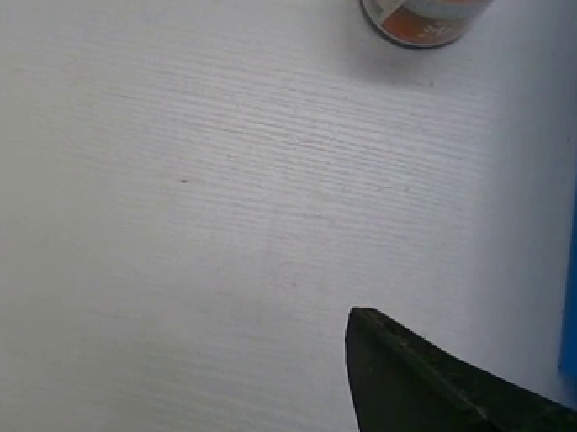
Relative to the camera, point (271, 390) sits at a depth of 32.3 cm.
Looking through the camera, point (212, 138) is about 33.6 cm away.
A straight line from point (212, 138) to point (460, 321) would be 15.2 cm long.
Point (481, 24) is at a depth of 35.7 cm.
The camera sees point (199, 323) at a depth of 32.3 cm.
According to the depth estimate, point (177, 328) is 32.2 cm from the camera.
